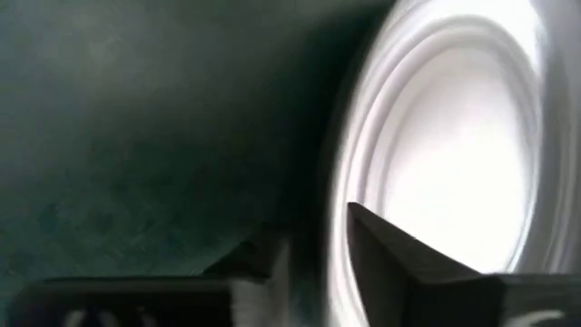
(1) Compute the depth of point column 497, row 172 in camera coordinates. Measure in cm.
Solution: That's 18.4 cm.
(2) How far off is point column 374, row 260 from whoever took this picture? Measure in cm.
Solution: Depth: 7.7 cm.
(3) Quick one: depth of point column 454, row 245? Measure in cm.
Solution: Looks like 16.6 cm.
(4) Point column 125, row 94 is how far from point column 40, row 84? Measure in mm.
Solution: Just about 19 mm.
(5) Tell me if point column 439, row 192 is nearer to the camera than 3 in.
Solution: No.
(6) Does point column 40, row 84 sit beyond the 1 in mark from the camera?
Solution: Yes.
